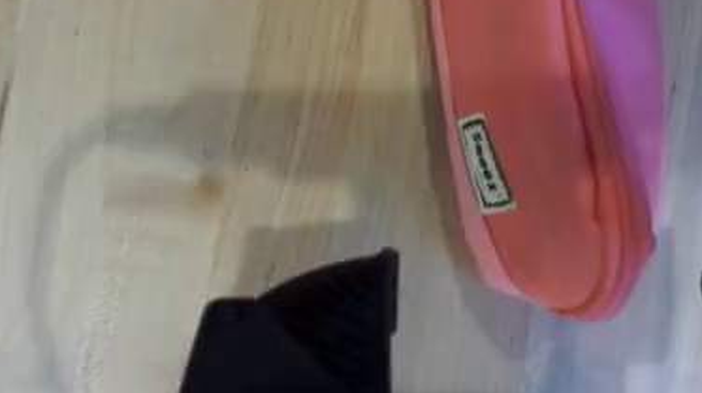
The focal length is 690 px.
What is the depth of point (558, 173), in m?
0.210
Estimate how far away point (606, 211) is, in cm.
21.0
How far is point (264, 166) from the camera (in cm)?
28.3
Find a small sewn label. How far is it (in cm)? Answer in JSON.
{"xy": [490, 185], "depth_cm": 23.4}
